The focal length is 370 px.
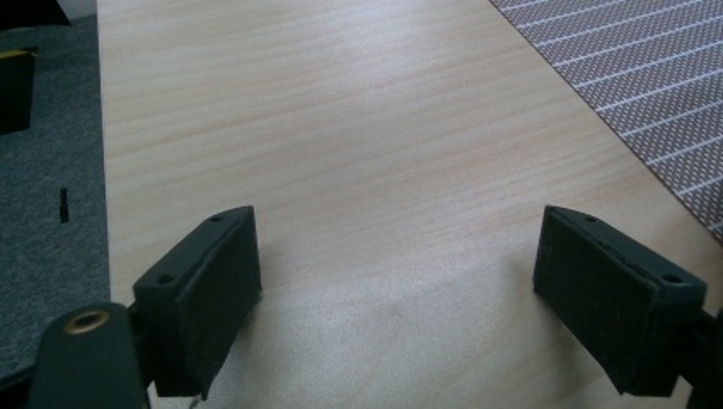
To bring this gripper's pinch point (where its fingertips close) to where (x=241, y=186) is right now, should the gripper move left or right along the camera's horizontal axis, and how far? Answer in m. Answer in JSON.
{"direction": "left", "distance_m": 0.048}

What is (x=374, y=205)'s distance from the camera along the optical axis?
115 mm

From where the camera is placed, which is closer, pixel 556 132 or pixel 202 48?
pixel 556 132

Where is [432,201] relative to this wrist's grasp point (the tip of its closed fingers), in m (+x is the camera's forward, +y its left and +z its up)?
(0.002, -0.012, 0.008)

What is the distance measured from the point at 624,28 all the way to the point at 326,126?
0.138m

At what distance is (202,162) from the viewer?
0.123 m

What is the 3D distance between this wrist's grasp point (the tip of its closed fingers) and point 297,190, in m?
0.033

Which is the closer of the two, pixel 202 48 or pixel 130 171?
pixel 130 171

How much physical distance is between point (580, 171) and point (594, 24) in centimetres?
8.2

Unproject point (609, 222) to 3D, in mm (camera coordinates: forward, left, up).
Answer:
(113, -76, -5)

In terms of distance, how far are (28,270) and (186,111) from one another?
97.1 cm

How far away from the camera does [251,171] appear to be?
121 millimetres

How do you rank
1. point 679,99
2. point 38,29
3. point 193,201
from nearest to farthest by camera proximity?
point 193,201 < point 679,99 < point 38,29

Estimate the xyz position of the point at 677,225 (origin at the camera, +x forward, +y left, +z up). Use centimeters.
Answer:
(11.2, -9.6, -0.7)

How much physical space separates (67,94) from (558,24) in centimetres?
132.8

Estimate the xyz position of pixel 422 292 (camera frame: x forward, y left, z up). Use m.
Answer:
(0.102, -0.016, -0.024)

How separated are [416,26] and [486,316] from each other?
12.2 cm

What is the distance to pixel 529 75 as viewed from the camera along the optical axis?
0.471 ft

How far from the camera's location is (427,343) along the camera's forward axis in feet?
0.313

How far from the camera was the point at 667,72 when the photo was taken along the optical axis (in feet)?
0.475

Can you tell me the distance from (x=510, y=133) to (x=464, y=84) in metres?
0.027

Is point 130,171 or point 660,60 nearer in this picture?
point 130,171

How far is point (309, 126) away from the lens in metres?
0.131

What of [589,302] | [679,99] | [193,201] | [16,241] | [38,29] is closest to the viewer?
[589,302]

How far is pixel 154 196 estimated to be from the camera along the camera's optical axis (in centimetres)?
11.6

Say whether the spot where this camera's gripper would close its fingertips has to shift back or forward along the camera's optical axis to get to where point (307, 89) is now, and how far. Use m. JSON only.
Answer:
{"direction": "forward", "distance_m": 0.026}

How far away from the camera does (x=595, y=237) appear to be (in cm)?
7.2
